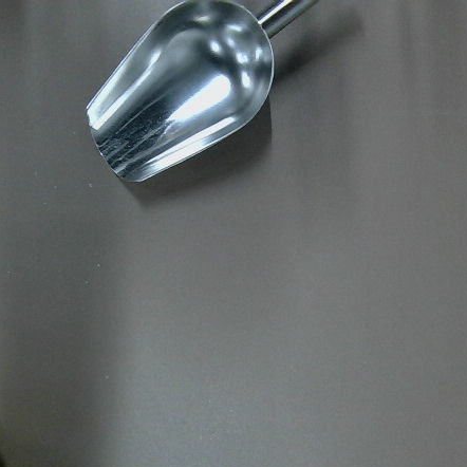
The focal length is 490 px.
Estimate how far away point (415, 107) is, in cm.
37.4
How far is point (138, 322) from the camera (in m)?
0.377
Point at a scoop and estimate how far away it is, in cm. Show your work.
Location: (181, 91)
Edge pixels: (152, 26), (248, 121)
Size in pixels = sqrt((248 - 152)^2 + (121 - 26)^2) = 135 px
Real size: about 9.4 cm
Distance = focal length * real size / size in pixels = 490 * 9.4 / 135 = 34.1 cm
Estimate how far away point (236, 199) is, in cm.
37.6
